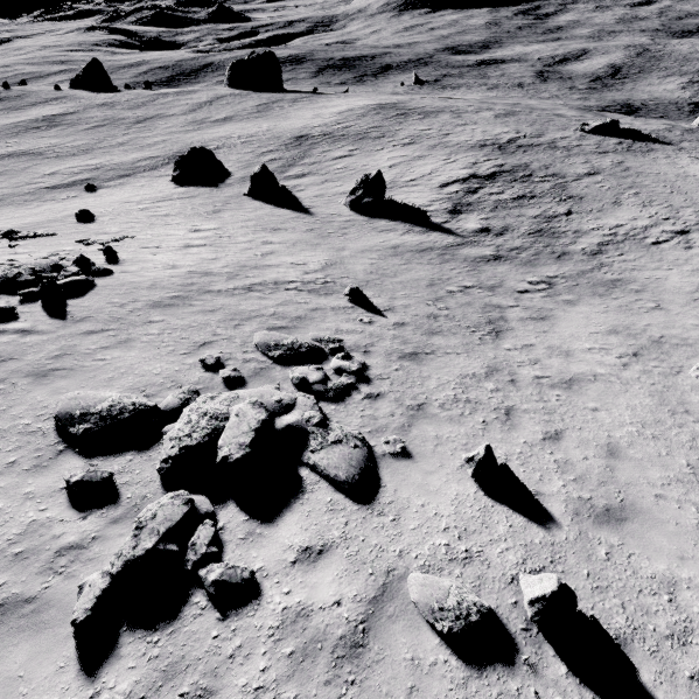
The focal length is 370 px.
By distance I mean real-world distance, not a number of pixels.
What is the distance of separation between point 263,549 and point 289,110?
64.6m

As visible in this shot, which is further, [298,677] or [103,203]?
[103,203]

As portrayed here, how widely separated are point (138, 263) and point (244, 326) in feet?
26.3

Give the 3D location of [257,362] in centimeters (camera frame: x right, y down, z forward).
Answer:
(-248, 35, 999)

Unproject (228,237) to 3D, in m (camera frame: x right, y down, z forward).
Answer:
(-6.51, -5.99, 19.96)

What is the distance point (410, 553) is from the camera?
5715 mm

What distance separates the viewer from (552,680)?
179 inches

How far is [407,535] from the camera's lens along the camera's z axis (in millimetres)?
5998

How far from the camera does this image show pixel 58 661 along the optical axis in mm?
4220

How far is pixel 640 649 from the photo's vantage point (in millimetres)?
4956

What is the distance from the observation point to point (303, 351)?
10385mm

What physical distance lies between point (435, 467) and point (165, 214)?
25.7 meters

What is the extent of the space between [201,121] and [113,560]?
217 feet

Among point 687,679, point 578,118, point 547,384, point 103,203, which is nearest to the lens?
point 687,679

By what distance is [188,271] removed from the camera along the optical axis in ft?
50.6

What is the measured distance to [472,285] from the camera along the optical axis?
15986 millimetres

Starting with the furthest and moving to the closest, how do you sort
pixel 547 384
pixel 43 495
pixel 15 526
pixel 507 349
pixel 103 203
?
pixel 103 203, pixel 507 349, pixel 547 384, pixel 43 495, pixel 15 526

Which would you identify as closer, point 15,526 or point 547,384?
point 15,526

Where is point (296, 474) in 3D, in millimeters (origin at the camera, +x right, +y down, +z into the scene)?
(-979, 2327, 6902)

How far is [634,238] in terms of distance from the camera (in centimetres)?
2018

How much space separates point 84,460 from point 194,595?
3515 millimetres

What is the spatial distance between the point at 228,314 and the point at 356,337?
4345 mm
